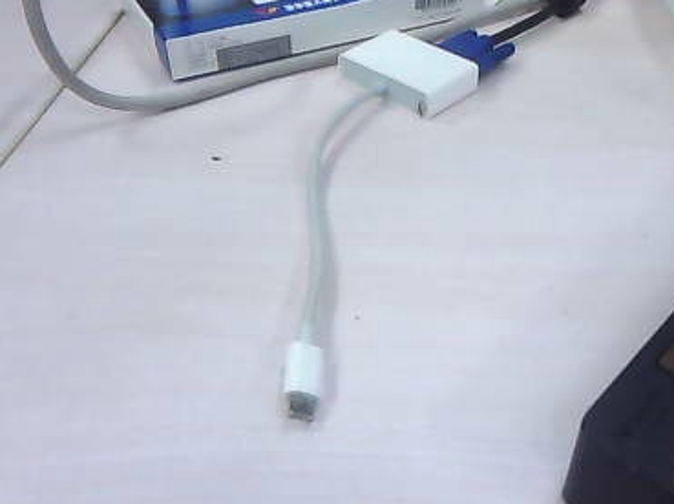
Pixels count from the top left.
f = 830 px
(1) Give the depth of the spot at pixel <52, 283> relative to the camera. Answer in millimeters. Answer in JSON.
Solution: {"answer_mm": 315}
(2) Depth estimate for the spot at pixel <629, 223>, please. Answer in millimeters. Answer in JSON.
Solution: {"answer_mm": 325}
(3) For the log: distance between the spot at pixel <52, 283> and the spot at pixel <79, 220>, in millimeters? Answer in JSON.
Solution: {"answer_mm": 36}
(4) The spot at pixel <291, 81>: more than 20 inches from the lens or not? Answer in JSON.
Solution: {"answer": false}
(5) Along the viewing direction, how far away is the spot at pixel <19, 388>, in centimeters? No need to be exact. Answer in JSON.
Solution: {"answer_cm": 28}
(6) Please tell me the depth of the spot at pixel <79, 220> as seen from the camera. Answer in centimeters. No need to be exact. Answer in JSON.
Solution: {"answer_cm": 34}
